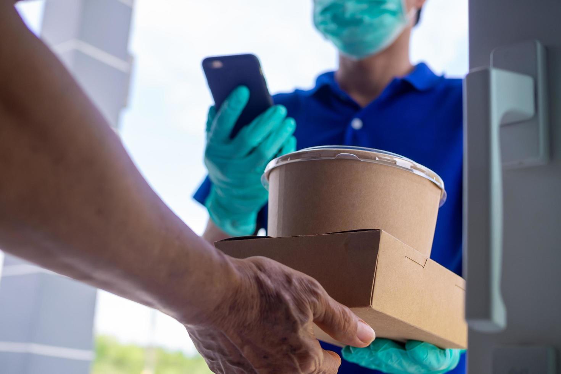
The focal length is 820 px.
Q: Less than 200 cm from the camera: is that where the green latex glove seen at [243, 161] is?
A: yes
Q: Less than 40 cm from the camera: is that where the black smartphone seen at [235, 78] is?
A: no
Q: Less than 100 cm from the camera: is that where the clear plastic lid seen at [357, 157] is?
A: yes
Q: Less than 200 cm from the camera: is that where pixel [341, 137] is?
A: yes
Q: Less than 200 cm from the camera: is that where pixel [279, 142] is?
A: yes
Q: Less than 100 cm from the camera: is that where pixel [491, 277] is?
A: yes
